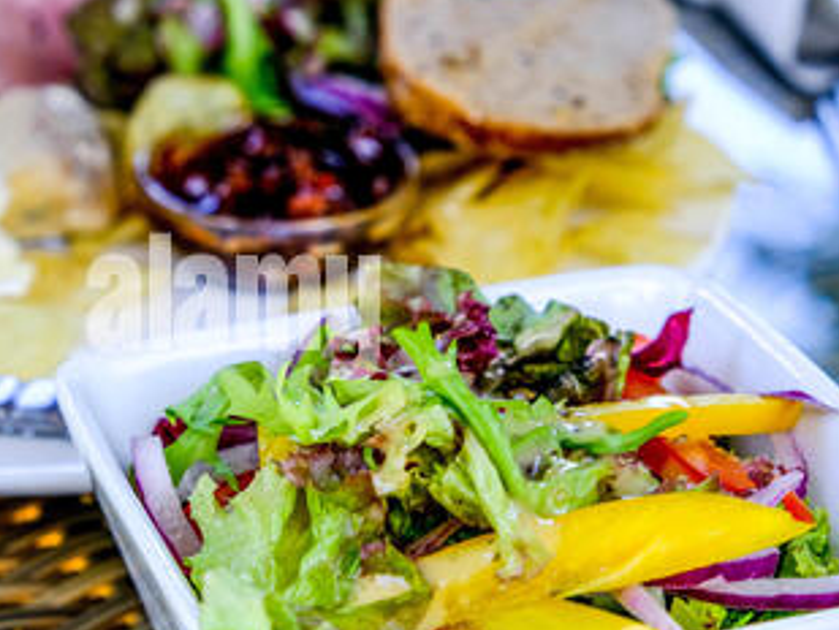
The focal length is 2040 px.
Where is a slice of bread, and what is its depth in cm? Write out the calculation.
Position in the image: (528, 61)
Opposite edges: (381, 58), (666, 61)
Size in the image = √((666 - 381)² + (61 - 58)²) = 285 px
Real size ≈ 12.3 cm
Depth = focal length · real size / size in the image = 2040 · 12.3 / 285 = 88.0 cm
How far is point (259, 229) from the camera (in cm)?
80.7
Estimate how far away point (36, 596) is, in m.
0.674
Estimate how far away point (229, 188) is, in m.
0.830
